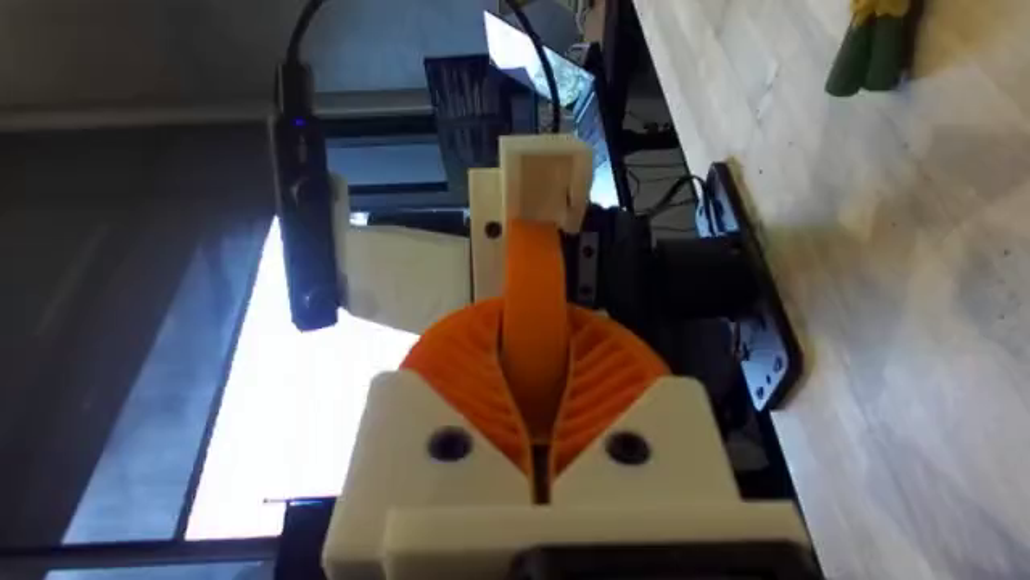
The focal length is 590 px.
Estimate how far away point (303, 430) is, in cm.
293.0
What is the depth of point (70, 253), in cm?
352.0
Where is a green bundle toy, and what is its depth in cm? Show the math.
Position in the image: (877, 49)
Edges: (843, 40), (912, 55)
Size in the image = √((912 - 843)² + (55 - 40)²) = 71 px
Real size ≈ 3.2 cm
Depth = focal length · real size / size in the image = 590 · 3.2 / 71 = 26.6 cm
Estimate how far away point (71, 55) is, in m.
3.82
